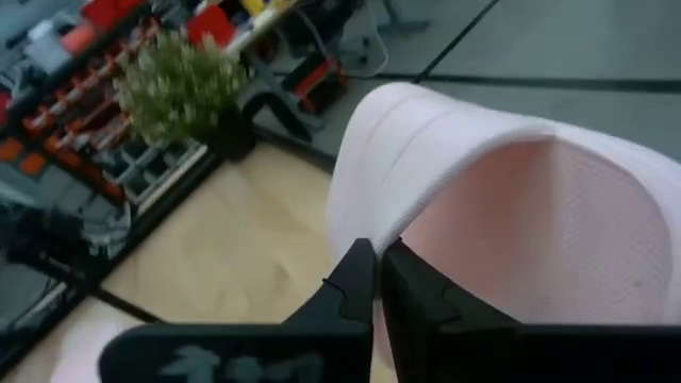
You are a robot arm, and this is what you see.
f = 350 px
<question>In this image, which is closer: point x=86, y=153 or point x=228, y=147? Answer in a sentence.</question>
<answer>Pretty sure it's point x=228, y=147.</answer>
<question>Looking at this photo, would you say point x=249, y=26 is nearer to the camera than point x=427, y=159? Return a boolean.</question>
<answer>False</answer>
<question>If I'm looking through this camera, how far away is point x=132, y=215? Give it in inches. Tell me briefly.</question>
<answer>Close to 26.5 in.</answer>
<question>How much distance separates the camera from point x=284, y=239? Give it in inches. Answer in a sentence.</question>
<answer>The camera is 15.1 in from point x=284, y=239.</answer>
